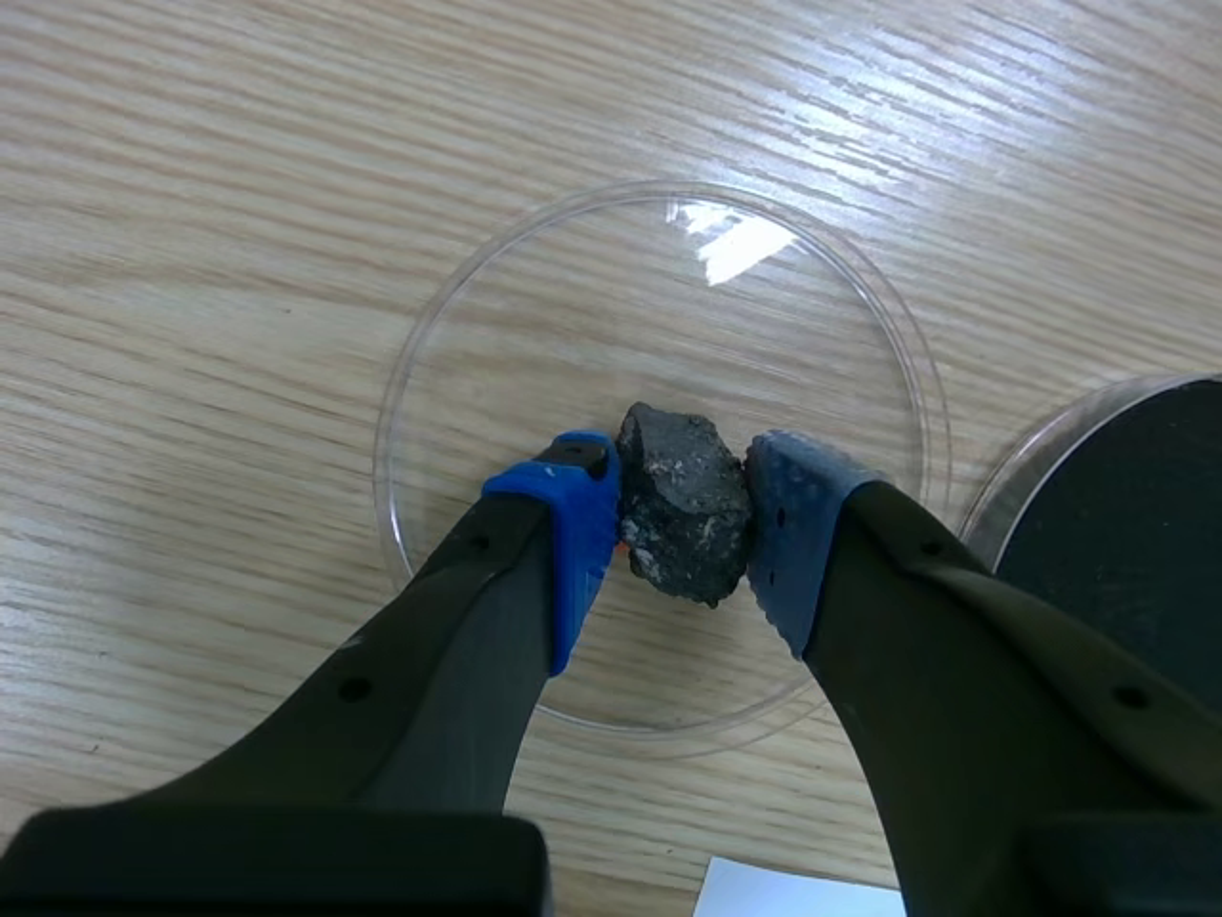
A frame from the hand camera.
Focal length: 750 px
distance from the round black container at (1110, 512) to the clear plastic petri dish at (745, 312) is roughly 7.9 cm
